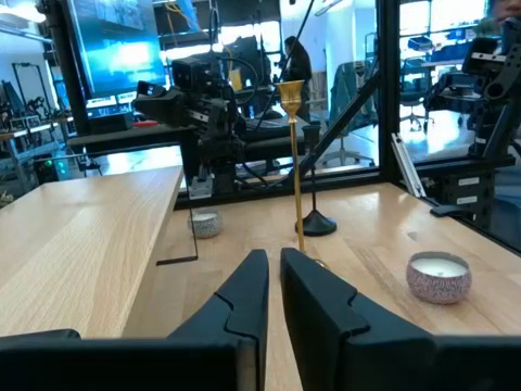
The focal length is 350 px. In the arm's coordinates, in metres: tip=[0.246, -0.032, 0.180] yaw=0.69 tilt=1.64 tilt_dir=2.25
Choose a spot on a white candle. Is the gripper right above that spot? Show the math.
White candle: pixel (435, 266)
Going straight down, the gripper lands at: (281, 374)
Error right in the picture ≈ 0.193 m
Error up in the picture ≈ 0.253 m
Picture right, in the arm's axes = (cos(yaw), sin(yaw)) = (cos(0.69), sin(0.69)) = (0.771, 0.637)
Picture up, in the arm's axes = (-sin(yaw), cos(yaw)) = (-0.637, 0.771)
Move = error right × picture right + error up × picture up = 0.193 × (0.771, 0.637) + 0.253 × (-0.637, 0.771) = (-0.012, 0.318) m
Target = tip + move = (0.246, -0.032) + (-0.012, 0.318) = (0.234, 0.286) m
Distance to move = √((-0.012)² + 0.318²) = 0.318 m
Lined up (within 0.02 m)? 0.318 ≥ 0.02, so no
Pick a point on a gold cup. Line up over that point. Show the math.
Gold cup: pixel (291, 87)
Going straight down, the gripper lands at: (281, 374)
Error right in the picture ≈ 0.055 m
Error up in the picture ≈ 0.299 m
Picture right, in the arm's axes = (cos(yaw), sin(yaw)) = (cos(0.69), sin(0.69)) = (0.771, 0.637)
Picture up, in the arm's axes = (-sin(yaw), cos(yaw)) = (-0.637, 0.771)
Move = error right × picture right + error up × picture up = 0.055 × (0.771, 0.637) + 0.299 × (-0.637, 0.771) = (-0.148, 0.266) m
Target = tip + move = (0.246, -0.032) + (-0.148, 0.266) = (0.098, 0.234) m
Distance to move = √((-0.148)² + 0.266²) = 0.304 m
Lined up before moving (within 0.02 m)? 0.304 ≥ 0.02, so no
